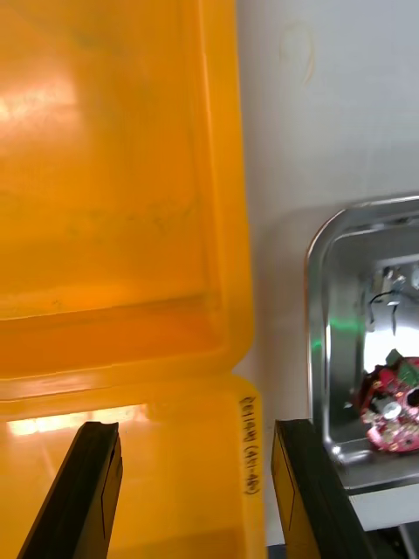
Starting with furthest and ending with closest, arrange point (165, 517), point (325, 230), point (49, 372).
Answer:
point (165, 517), point (325, 230), point (49, 372)

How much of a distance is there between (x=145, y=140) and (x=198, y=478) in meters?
0.295

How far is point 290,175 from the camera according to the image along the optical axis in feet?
0.749

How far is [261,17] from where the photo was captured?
0.642 feet

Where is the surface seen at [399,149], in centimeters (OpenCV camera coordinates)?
(13.3, -8.2, 22.9)

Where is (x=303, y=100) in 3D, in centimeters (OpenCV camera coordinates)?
(6.4, -10.6, 21.3)

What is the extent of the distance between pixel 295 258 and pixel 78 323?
0.528ft

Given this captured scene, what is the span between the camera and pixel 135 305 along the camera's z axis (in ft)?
0.816

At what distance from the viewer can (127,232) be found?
0.231 metres

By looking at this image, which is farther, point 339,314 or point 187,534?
point 187,534

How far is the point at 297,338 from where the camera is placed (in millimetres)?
274

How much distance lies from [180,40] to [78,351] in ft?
0.629

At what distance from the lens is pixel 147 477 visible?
0.311 metres

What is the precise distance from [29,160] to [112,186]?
2.04 inches

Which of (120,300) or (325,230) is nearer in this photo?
(325,230)

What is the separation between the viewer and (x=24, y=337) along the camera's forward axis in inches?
8.97

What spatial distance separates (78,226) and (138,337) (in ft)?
0.273

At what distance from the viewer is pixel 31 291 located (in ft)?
0.784

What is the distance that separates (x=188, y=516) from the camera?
33.4 cm

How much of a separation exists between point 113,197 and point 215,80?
0.105m

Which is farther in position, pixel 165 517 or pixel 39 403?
pixel 165 517

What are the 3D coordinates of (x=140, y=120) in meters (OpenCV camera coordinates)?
(-0.037, -0.091, 0.208)

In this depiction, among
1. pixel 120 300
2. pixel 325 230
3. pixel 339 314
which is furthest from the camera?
pixel 339 314
